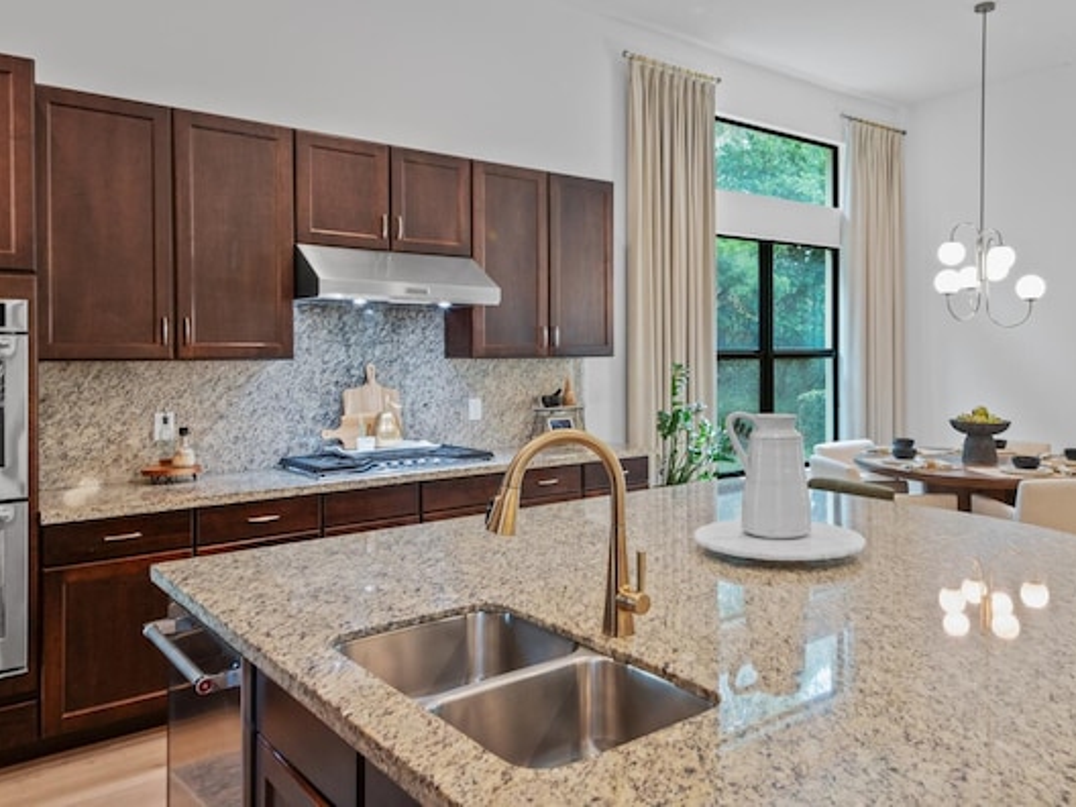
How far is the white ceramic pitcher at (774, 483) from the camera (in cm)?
184.2
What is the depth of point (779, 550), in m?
1.858
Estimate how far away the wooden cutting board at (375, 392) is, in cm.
411.1
